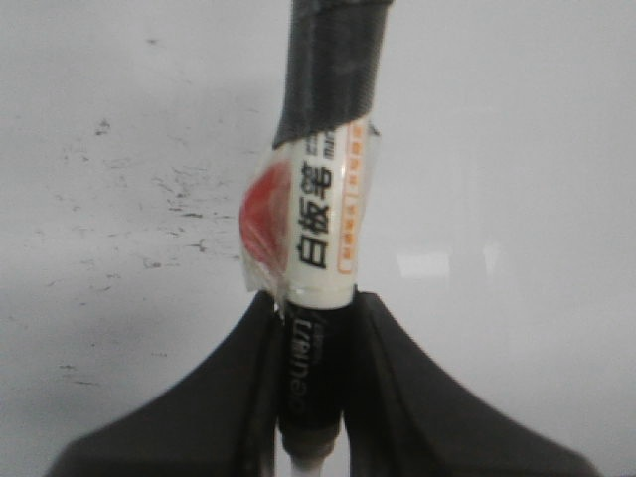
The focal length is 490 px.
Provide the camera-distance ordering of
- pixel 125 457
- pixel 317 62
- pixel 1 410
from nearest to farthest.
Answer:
pixel 125 457 < pixel 317 62 < pixel 1 410

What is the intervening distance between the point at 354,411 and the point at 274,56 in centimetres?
13.3

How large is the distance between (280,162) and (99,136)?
4.73 inches

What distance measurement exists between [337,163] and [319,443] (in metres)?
0.07

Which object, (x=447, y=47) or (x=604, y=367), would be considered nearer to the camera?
(x=447, y=47)

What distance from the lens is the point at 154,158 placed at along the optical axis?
202 mm

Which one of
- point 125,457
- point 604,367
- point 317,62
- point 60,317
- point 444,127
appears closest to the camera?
point 125,457

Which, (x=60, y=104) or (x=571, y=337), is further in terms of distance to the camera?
(x=571, y=337)

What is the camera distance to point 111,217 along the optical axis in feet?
0.70

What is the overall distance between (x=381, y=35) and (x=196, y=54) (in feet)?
0.35

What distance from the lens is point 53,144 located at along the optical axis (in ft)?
0.64

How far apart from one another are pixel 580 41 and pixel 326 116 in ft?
0.50

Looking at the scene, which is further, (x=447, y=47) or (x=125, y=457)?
(x=447, y=47)

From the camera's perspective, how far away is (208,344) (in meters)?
0.26

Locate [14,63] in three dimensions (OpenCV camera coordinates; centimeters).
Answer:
(-10.9, -5.6, 17.8)

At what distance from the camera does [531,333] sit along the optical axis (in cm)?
28.1

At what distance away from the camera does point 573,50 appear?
0.20 meters

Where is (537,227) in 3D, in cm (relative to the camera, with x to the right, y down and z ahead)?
(10.8, 0.4, 24.3)

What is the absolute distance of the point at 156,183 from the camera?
208 millimetres

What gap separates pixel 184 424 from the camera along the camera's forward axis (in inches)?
2.52

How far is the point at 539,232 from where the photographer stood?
0.24m

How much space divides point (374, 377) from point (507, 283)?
0.641ft

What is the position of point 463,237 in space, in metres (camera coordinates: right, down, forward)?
(0.071, 0.009, 0.241)
